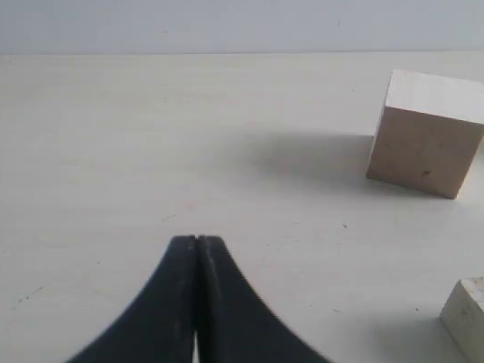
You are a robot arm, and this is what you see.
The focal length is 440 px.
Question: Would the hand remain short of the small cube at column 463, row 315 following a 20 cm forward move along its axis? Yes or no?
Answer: no

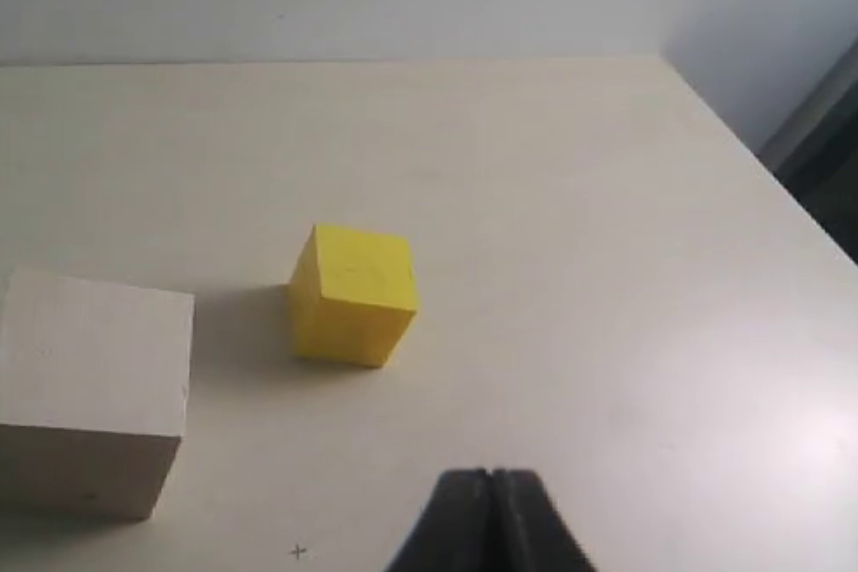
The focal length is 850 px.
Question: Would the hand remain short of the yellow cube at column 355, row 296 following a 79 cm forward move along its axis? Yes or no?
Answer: no

